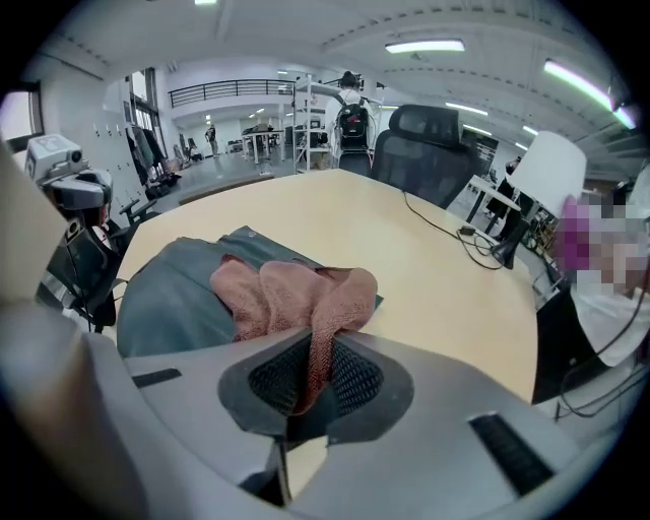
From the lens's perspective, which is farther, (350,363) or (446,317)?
(446,317)

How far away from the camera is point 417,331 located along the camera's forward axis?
18.1cm

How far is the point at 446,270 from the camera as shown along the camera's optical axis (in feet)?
0.87

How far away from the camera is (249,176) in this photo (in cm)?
271.9

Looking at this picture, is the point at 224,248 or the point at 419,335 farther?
the point at 224,248

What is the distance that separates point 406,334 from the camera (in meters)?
0.18

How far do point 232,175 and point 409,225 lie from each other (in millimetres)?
3627

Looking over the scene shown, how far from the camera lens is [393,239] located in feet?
1.10

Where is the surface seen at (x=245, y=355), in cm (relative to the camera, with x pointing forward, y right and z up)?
(6.2, -3.7, -4.8)

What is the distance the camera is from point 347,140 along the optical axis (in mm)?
1183

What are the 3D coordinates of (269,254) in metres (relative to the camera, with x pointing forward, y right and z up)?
(0.263, -0.091, 0.004)

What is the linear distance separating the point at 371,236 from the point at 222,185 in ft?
10.10

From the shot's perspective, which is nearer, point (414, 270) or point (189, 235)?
point (414, 270)

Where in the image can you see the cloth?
[289,295]

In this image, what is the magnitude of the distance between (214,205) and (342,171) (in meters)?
0.67

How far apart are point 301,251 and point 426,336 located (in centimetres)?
25.0

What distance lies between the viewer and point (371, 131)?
45.57 inches

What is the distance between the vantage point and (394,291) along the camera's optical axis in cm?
23.0
